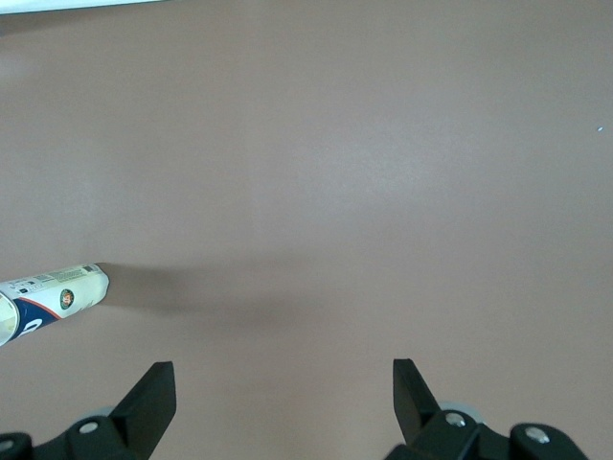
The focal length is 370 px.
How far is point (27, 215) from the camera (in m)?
0.63
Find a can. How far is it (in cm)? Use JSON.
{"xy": [36, 301], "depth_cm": 44.2}
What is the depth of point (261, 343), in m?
0.64
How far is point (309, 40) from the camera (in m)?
0.60
